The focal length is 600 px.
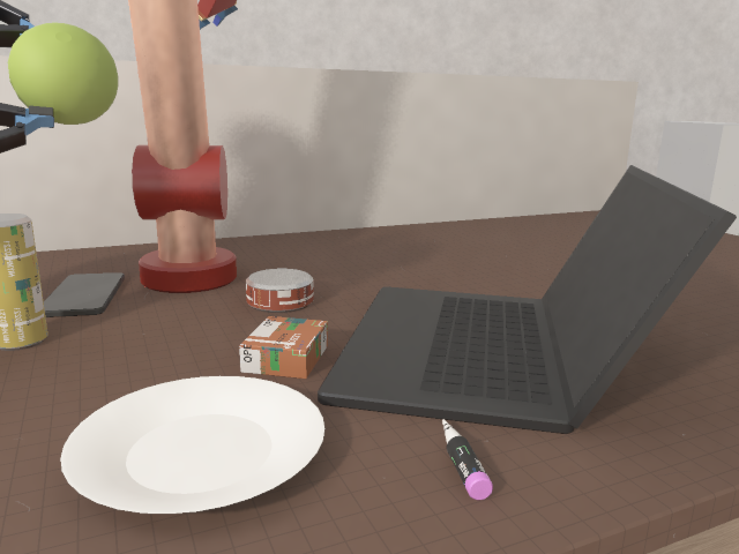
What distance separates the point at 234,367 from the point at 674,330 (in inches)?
19.94

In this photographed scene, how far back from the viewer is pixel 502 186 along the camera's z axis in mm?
1350

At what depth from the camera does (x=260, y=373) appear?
0.574m

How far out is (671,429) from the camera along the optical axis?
1.615ft

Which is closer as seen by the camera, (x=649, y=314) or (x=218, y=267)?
(x=649, y=314)

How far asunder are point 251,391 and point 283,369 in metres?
0.062

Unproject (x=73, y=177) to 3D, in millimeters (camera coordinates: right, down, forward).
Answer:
(-487, -164, 989)

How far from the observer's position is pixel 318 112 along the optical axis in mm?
1130

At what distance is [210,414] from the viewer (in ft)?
1.616

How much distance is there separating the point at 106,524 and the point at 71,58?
0.322 m

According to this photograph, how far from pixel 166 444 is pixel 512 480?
0.832 ft

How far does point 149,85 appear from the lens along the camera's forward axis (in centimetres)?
72.6

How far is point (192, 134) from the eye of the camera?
2.502 feet

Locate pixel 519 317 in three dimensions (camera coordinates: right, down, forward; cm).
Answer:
(17.4, 4.8, 70.1)

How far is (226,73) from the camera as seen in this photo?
104.4 centimetres

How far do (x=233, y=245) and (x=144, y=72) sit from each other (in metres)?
0.395

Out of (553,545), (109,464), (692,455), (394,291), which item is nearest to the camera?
(553,545)

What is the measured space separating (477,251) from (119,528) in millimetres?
800

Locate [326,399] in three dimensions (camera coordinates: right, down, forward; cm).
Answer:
(-3.7, 10.5, 51.6)

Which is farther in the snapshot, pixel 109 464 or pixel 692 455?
pixel 692 455

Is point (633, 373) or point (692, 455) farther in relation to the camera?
point (633, 373)

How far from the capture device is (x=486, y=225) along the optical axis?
4.195 feet

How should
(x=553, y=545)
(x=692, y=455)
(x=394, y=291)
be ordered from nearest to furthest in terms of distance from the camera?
(x=553, y=545) < (x=692, y=455) < (x=394, y=291)
